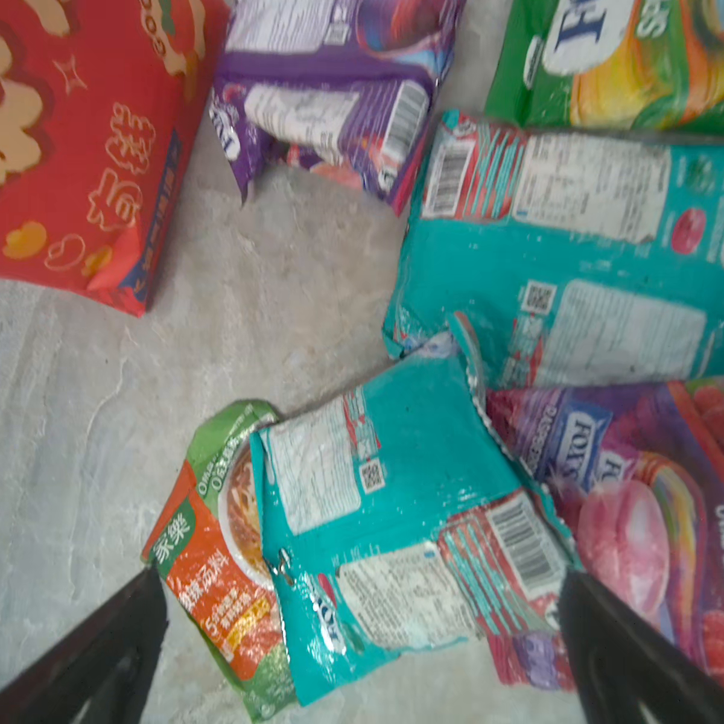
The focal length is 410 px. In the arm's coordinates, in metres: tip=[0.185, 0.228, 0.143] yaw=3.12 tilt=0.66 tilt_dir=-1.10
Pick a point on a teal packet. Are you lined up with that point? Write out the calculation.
Teal packet: pixel (610, 254)
Going straight down, the gripper lands at: (425, 511)
Offset right in the image: about 0.078 m
Offset up in the image: about 0.101 m
Image right, in the arm's axes = (cos(yaw), sin(yaw)) = (cos(3.12), sin(3.12)) = (-1.000, 0.022)
Image up, in the arm's axes = (-sin(yaw), cos(yaw)) = (-0.022, -1.000)
Move = offset right * image right + offset up * image up = 0.078 * (-1.000, 0.022) + 0.101 * (-0.022, -1.000) = (-0.080, -0.099) m
New position = tip + move = (0.185, 0.228) + (-0.080, -0.099) = (0.105, 0.129) m
Distance to move = sqrt((-0.080)^2 + (-0.099)^2) = 0.127 m
Lined up (within 0.02 m)? 0.127 >= 0.02, so no
